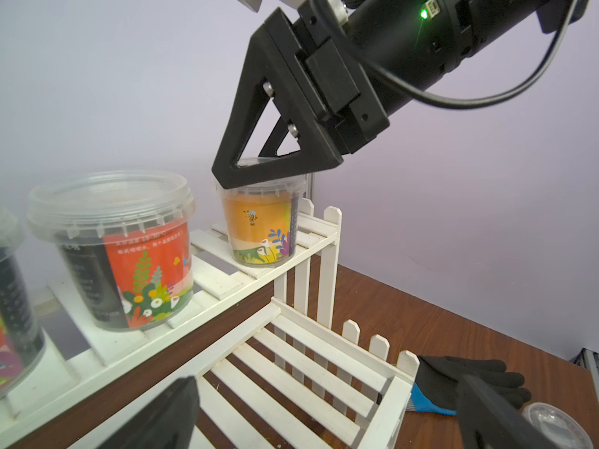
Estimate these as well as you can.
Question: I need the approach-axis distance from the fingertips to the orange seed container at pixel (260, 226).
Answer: 105 mm

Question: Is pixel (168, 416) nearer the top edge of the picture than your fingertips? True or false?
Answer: false

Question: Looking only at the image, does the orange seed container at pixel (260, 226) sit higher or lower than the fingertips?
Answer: higher

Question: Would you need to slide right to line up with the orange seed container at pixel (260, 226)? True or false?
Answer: false

